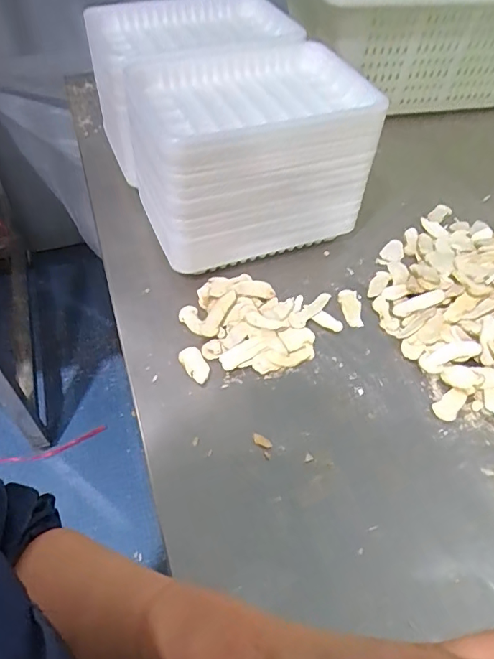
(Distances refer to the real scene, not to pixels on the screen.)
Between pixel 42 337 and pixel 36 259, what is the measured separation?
41.1 cm

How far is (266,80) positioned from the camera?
56.0 cm

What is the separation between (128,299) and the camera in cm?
55.9

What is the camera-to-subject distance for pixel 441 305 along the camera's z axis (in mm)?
537

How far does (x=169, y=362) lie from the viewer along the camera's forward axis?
1.642 ft

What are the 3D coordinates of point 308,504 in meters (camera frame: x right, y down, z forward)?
(0.052, 0.147, 0.420)

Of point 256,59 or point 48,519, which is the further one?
point 256,59

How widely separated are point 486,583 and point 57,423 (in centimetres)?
107.1

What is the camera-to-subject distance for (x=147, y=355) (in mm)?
505

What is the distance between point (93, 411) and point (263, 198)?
0.931 metres

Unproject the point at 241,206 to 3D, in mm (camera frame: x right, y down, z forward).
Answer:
(-6, -126, 512)

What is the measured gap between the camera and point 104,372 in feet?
4.436

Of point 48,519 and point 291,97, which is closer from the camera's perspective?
point 48,519

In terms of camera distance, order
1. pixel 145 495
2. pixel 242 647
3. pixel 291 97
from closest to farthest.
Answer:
pixel 242 647 → pixel 291 97 → pixel 145 495

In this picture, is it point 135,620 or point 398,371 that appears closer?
point 135,620

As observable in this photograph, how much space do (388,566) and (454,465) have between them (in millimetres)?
113

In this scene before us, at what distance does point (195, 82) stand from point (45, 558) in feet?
1.550

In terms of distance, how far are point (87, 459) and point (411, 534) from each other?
0.964m

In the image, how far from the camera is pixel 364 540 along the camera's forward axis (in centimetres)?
40.4

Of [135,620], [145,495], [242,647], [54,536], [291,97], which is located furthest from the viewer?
[145,495]

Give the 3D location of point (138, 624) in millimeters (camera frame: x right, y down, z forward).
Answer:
(-57, 154, 262)

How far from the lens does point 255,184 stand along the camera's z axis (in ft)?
1.637

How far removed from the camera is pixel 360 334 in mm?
539
